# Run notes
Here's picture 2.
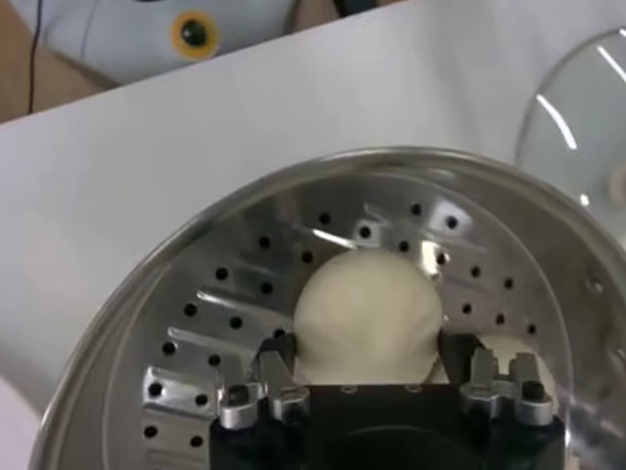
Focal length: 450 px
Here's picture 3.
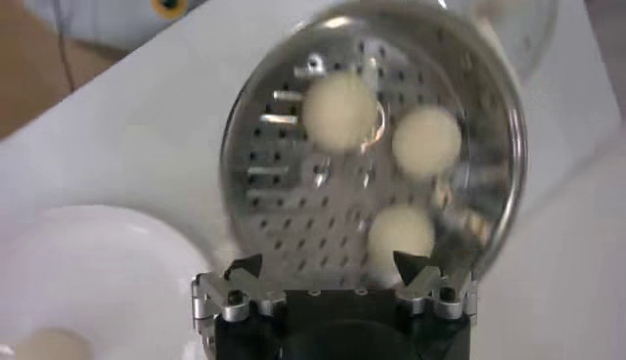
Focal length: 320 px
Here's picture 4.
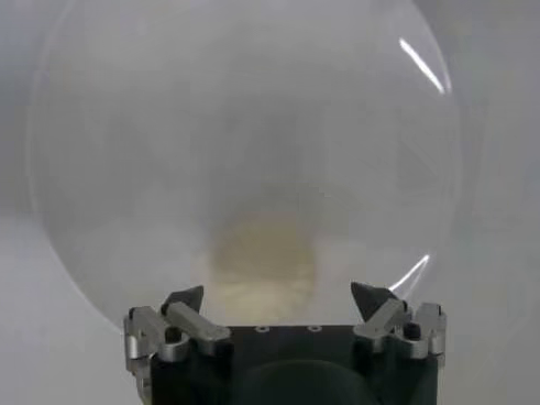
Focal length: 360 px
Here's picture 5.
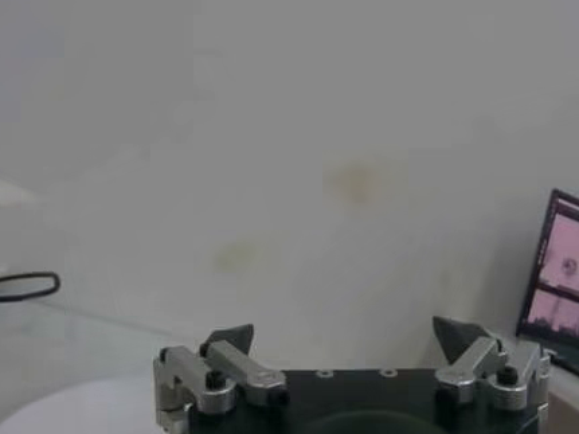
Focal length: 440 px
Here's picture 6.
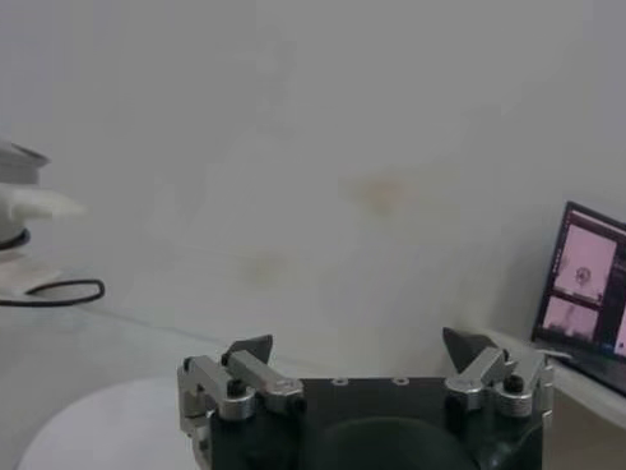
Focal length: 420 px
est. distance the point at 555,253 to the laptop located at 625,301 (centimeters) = 17.8
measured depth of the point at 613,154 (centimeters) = 78.4
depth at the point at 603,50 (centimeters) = 76.9
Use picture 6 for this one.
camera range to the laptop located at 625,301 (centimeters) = 72.2
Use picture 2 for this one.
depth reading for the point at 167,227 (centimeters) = 38.1
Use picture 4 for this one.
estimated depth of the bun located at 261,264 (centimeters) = 28.3
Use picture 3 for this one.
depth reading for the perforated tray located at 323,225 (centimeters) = 35.2
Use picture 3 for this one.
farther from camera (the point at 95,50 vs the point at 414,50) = point at 95,50
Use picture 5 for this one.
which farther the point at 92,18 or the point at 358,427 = point at 92,18
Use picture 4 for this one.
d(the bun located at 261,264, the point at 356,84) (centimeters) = 16.1
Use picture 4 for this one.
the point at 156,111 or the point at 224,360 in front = point at 224,360
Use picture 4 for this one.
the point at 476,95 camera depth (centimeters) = 32.8
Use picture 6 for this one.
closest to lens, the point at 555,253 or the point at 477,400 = point at 477,400
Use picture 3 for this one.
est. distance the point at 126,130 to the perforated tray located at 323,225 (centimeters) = 28.3
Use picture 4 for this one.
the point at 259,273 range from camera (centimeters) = 28.3
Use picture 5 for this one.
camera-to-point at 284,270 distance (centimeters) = 72.9
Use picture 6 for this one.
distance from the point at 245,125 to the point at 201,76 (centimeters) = 10.4
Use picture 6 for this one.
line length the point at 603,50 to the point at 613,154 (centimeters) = 20.0
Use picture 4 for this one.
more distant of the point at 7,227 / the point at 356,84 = point at 356,84
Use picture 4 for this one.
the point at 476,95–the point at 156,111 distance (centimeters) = 27.7
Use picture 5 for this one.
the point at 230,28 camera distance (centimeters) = 70.7
